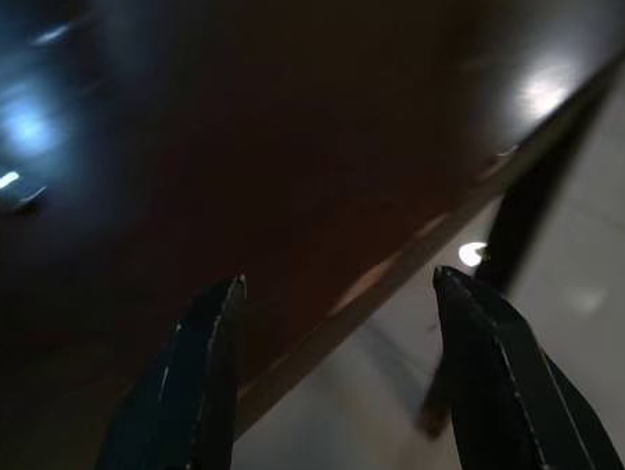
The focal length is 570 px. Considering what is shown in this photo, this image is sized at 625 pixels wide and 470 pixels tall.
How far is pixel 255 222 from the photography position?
23.9 cm

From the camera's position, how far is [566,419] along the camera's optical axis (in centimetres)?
7.3

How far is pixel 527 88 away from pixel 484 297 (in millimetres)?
252

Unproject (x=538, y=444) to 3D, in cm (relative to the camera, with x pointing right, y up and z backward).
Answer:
(2.7, -2.5, -7.0)

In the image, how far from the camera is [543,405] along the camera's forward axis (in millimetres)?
75

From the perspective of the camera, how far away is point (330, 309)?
21.1cm

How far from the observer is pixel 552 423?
0.073m

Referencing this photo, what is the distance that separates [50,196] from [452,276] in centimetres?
20.5

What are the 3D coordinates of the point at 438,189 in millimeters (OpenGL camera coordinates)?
(56, 20, -258)

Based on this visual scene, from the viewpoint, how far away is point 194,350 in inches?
3.33

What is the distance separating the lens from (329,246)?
23.2 cm

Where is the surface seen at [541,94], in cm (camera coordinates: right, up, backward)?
(12.3, 7.5, -30.8)

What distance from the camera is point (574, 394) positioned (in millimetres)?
75

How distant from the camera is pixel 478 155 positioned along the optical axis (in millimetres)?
274

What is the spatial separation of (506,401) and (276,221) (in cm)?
16.9

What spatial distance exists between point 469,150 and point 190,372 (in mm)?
225

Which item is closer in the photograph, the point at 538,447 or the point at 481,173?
the point at 538,447

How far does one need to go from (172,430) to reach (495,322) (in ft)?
0.160

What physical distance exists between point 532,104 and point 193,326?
0.867 ft
